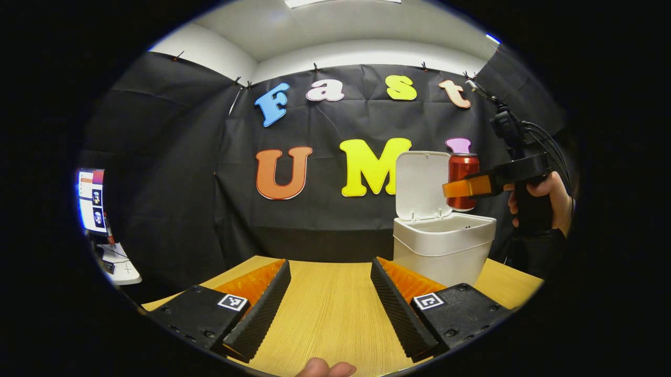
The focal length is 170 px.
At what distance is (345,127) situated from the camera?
759 mm

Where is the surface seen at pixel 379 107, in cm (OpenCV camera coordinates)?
(23.9, -49.6, 73.8)

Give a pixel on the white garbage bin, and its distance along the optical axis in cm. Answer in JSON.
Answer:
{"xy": [444, 246], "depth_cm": 20.2}

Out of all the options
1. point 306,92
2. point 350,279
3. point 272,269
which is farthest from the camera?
point 306,92

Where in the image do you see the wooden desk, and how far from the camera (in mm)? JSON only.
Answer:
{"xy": [325, 308], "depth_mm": 336}

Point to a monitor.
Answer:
[88,198]

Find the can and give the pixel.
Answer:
(462,173)

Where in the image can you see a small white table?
(118, 262)

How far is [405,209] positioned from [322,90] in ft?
2.72

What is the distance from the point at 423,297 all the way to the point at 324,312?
38.4 centimetres

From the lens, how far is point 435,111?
67.8 cm

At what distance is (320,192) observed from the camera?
738 millimetres

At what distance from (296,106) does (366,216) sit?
0.74 m

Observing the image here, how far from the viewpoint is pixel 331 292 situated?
420 mm

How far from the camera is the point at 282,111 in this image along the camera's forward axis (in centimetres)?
79.5

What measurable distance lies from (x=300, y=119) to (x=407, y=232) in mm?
782

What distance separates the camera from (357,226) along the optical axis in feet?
2.27

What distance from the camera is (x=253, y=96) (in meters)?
0.81

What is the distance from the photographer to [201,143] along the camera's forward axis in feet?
2.00

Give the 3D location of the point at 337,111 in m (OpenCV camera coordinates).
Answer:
(0.023, -0.463, 0.760)

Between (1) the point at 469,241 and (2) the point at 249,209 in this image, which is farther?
(2) the point at 249,209

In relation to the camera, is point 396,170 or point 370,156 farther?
point 370,156
